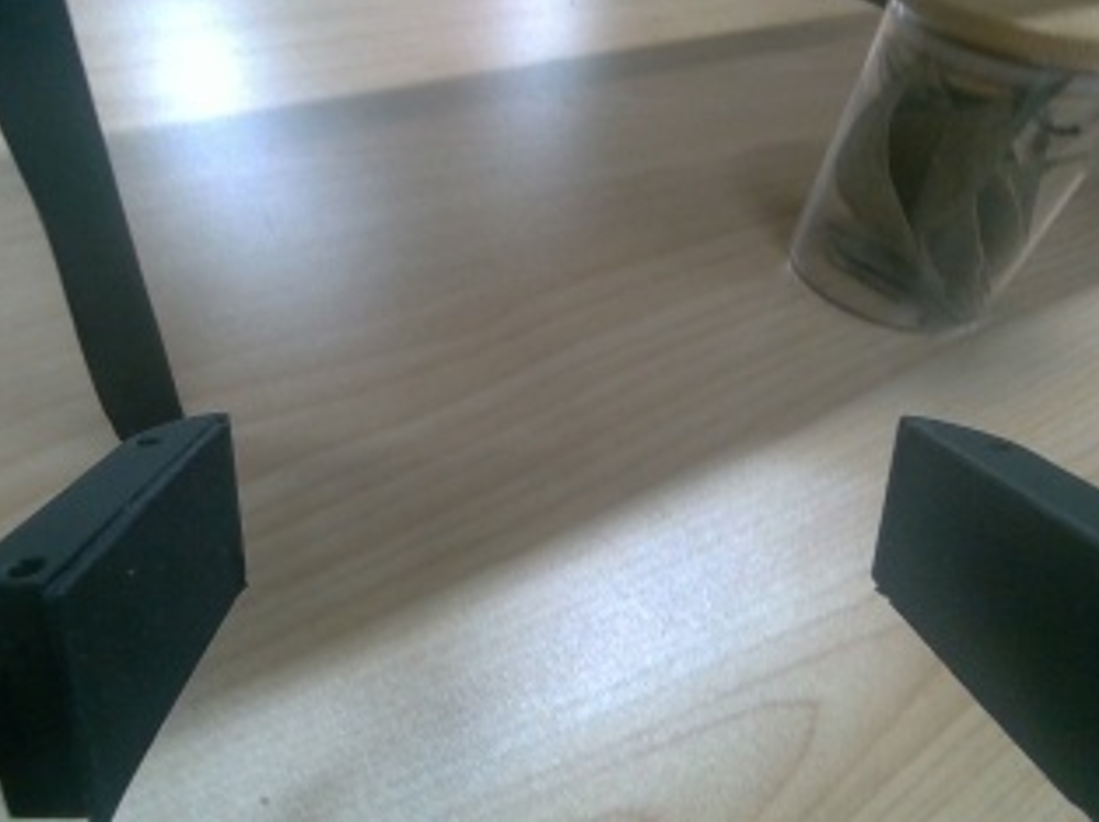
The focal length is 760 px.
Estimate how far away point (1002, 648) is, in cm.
7.6
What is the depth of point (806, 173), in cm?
29.2
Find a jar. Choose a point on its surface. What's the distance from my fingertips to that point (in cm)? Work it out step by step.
Where the fingertips would meet: at (557, 452), depth ≈ 11.4 cm
Jar: at (960, 155), depth ≈ 19.4 cm
Forward = object depth - fingertip depth = 19.4 - 11.4 = 8.0 cm
Right of the fingertips ≈ 11.1 cm
Down from the fingertips ≈ -7.1 cm
Straight-line distance = sqrt(forward^2 + right^2 + down^2) = sqrt(8.0^2 + 11.1^2 + (-7.1)^2) = 15.4 cm
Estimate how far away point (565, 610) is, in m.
0.15
